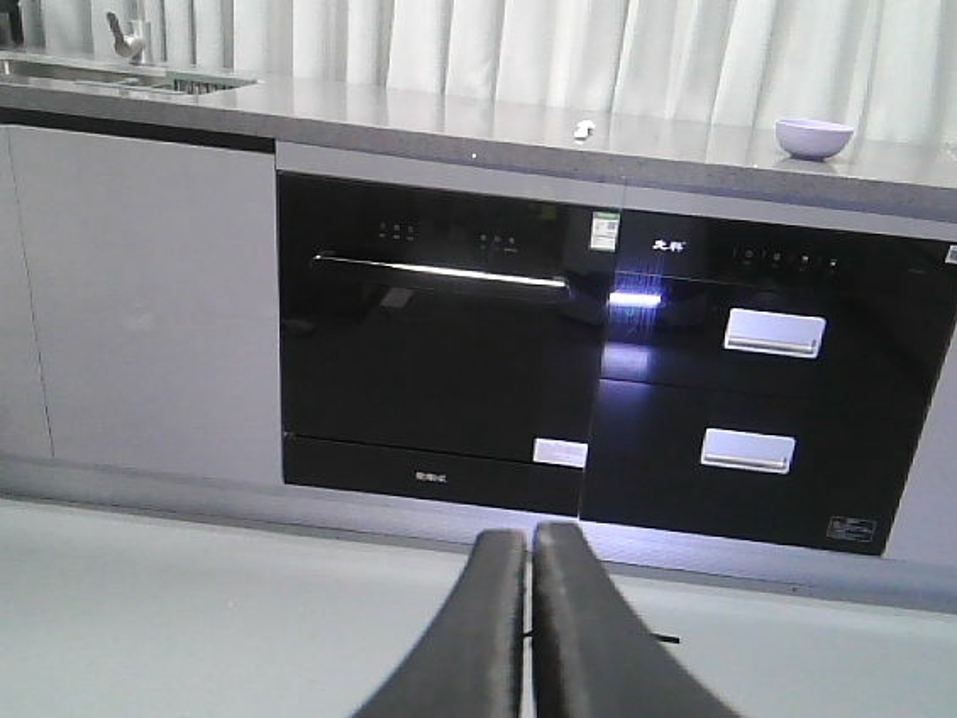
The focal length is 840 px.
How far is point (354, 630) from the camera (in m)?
1.439
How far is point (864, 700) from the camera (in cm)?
141.8
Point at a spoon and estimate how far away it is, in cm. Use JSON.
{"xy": [585, 127], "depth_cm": 153.8}
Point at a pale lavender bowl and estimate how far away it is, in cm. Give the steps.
Pixel: (813, 138)
Opposite edges: (777, 136), (848, 143)
Apparent size = sqrt((848 - 777)**2 + (143 - 136)**2) = 71 px
Real size ~ 11.7 cm
Depth = focal length * real size / apparent size = 840 * 11.7 / 71 = 138.4 cm
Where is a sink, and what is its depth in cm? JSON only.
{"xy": [119, 70], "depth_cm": 177.9}
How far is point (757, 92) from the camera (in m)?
1.895
